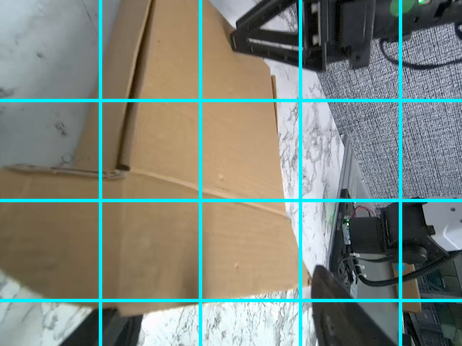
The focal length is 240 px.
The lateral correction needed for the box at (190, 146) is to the left.
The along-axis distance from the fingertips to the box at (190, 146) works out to 5.5 centimetres.
